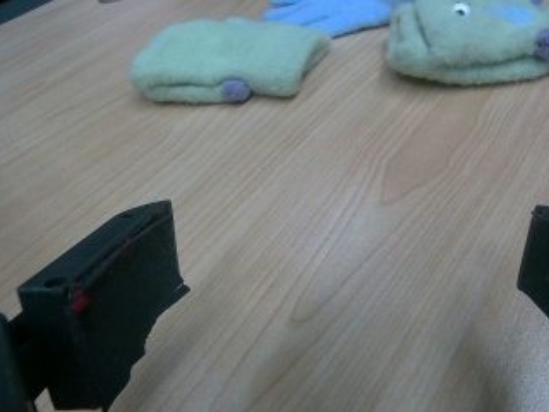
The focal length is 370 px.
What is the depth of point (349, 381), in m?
0.110
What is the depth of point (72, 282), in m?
0.060
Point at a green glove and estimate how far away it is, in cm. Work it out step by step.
Position in the image: (234, 60)
Edge pixels: (132, 60), (319, 60)
Apparent span = 319 - 132 = 187 px
Physical span ≈ 11.3 cm
Distance = focal length × physical span / apparent span = 370 × 11.3 / 187 = 22.4 cm
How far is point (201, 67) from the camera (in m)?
0.214
